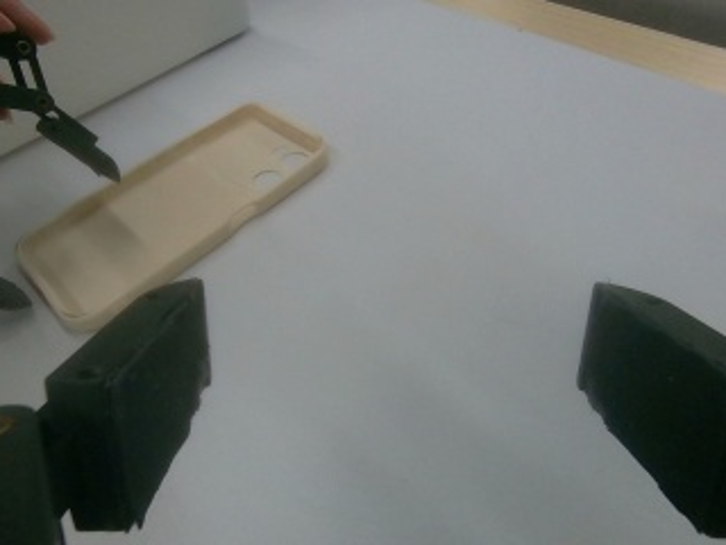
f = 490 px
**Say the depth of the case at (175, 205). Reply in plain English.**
Measured from the camera, the case at (175, 205) is 27.6 cm away.

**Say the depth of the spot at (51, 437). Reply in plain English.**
Measured from the camera, the spot at (51, 437) is 6.4 cm away.

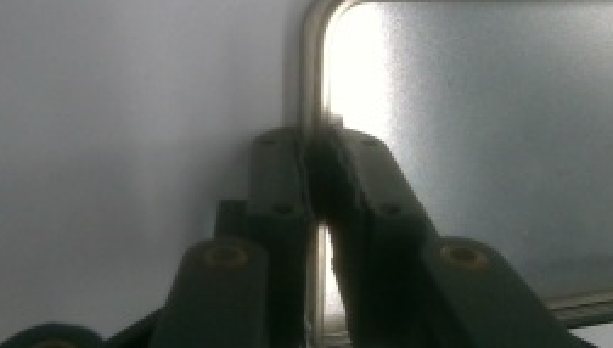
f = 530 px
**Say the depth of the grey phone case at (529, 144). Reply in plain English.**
Measured from the camera, the grey phone case at (529, 144) is 12.6 cm away.

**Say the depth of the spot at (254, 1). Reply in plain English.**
Measured from the camera, the spot at (254, 1) is 9.6 cm away.

